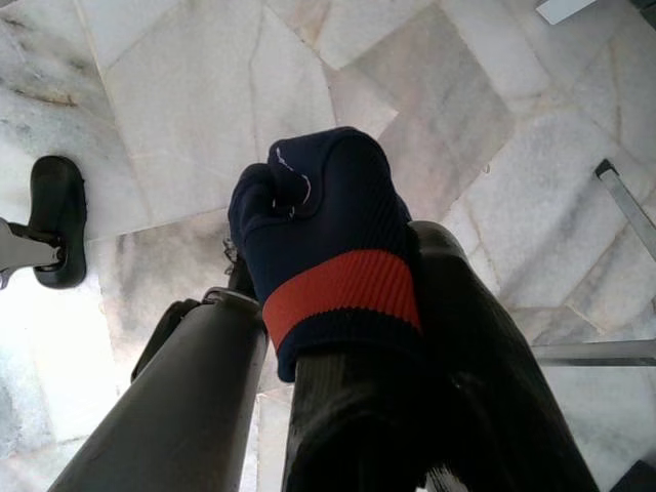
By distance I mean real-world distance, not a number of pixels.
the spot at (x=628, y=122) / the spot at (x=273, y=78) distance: 0.585 m
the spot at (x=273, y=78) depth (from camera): 0.611 m
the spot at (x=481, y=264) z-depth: 0.708 m
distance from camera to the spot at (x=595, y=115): 0.679 m
